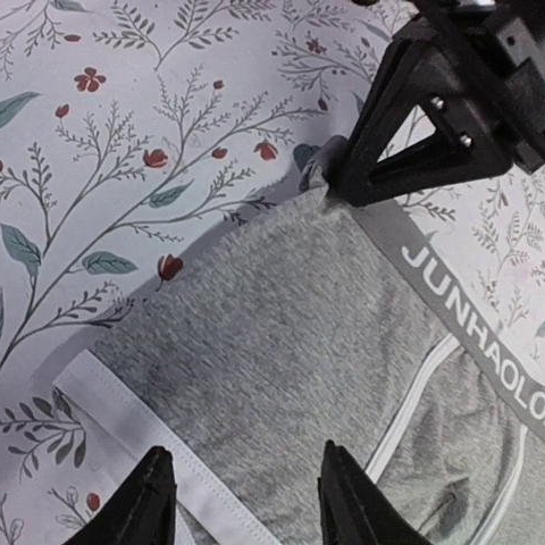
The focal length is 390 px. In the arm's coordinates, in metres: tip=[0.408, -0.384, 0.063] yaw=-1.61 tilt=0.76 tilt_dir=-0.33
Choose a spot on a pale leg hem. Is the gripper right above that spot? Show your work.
Pale leg hem: at (152, 437)
Spot straight below the gripper: (211, 433)
Gap right in the picture ≈ -0.024 m
Gap up in the picture ≈ -0.002 m
Picture right, in the arm's axes = (cos(yaw), sin(yaw)) = (cos(-1.61), sin(-1.61)) = (-0.039, -0.999)
Picture up, in the arm's axes = (-sin(yaw), cos(yaw)) = (0.999, -0.039)
Move = gap right × picture right + gap up × picture up = -0.024 × (-0.039, -0.999) + (-0.002) × (0.999, -0.039) = (-0.001, 0.024) m
Target = tip + move = (0.408, -0.384) + (-0.001, 0.024) = (0.407, -0.360) m
Distance to move = √((-0.001)² + 0.024²) = 0.024 m
Lined up (within 0.02 m)? 0.024 ≥ 0.02, so no
